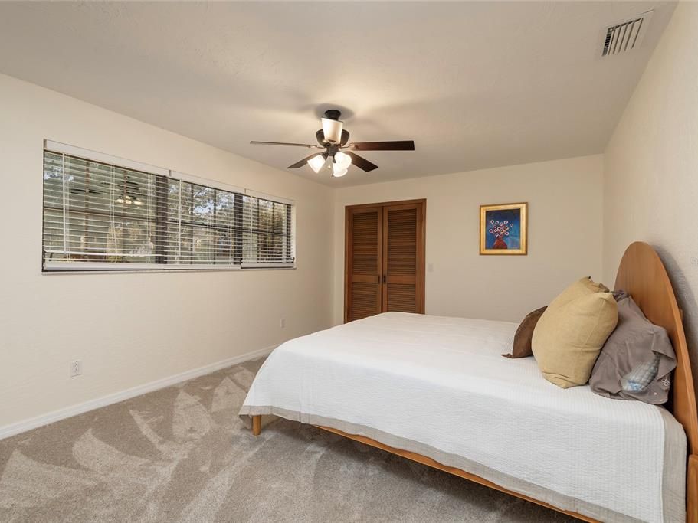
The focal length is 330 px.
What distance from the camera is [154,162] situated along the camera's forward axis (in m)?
2.96

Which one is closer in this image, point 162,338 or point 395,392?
point 395,392

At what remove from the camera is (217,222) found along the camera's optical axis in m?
3.58

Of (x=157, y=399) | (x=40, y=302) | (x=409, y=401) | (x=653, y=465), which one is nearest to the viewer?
(x=653, y=465)

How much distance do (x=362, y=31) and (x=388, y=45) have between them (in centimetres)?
18

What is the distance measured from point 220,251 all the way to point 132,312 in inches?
41.8

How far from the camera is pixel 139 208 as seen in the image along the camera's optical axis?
2880mm

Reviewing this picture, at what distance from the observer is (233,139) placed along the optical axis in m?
3.25

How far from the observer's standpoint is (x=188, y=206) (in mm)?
3275

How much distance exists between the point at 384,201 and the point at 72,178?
367 centimetres

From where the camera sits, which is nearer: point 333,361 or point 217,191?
point 333,361

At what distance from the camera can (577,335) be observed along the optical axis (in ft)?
4.89

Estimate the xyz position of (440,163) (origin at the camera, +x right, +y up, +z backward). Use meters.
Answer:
(1.10, 1.19, -4.05)

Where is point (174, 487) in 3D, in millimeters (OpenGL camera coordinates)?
(-898, -1160, -1679)

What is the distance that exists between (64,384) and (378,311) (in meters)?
3.73

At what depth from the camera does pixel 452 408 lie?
1554 mm

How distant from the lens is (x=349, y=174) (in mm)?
4552

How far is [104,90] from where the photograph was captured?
91.7 inches

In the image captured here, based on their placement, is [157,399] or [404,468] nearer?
[404,468]

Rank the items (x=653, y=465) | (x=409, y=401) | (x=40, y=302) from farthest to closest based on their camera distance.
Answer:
(x=40, y=302) > (x=409, y=401) > (x=653, y=465)

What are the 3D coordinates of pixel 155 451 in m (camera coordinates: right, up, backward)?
(-1.18, -1.15, -1.98)

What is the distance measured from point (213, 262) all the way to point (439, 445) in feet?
9.38

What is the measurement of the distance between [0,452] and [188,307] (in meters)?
1.57
